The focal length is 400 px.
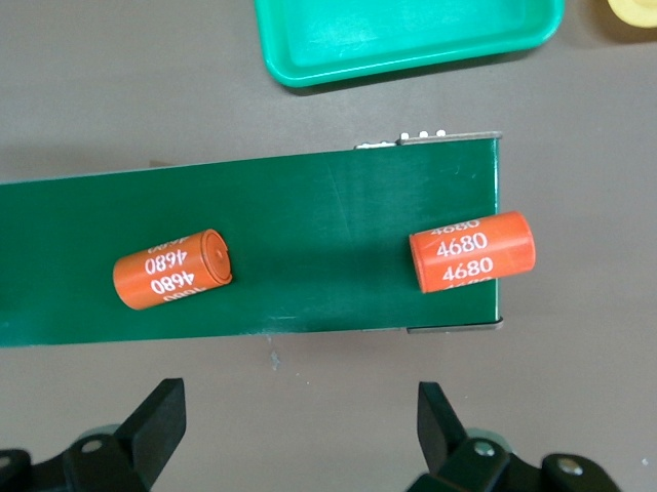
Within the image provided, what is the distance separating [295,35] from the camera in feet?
1.184

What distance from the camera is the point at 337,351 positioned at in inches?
16.50

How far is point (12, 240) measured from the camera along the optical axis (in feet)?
1.123

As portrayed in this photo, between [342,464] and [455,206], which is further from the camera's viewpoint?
[342,464]

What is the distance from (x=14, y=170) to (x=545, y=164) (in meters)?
0.528

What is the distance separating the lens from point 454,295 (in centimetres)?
32.7

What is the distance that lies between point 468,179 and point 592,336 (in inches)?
9.01

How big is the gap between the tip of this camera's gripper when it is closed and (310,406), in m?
0.294

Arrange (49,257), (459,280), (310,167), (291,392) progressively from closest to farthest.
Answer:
(459,280) < (310,167) < (49,257) < (291,392)

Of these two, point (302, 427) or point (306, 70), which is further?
point (302, 427)

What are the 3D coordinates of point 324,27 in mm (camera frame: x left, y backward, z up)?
(6, -358, 201)

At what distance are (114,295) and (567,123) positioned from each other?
17.11 inches

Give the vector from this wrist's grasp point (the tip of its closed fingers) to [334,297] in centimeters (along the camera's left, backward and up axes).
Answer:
(-1.3, -16.7, 1.8)

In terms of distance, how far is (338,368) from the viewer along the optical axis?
0.423m

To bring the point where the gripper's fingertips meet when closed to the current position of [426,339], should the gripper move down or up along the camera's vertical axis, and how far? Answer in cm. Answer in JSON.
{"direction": "down", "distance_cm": 3.6}

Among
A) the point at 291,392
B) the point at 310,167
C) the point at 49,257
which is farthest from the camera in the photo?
the point at 291,392

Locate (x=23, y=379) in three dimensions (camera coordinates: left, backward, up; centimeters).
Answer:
(35.4, -45.2, -15.2)

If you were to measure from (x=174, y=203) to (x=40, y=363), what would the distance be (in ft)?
0.945

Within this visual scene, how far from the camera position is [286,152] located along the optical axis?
1.258 ft

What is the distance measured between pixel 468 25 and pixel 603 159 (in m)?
0.175

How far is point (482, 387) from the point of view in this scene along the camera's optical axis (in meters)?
0.416

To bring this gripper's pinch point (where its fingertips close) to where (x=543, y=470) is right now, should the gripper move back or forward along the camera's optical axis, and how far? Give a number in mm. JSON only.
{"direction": "back", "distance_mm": 66}

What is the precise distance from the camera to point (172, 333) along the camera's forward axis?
0.344 metres

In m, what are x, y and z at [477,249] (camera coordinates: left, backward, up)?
(-0.104, -0.282, -0.001)

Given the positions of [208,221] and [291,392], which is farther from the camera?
[291,392]

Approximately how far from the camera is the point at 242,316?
338 mm

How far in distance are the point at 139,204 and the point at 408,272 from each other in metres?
0.229
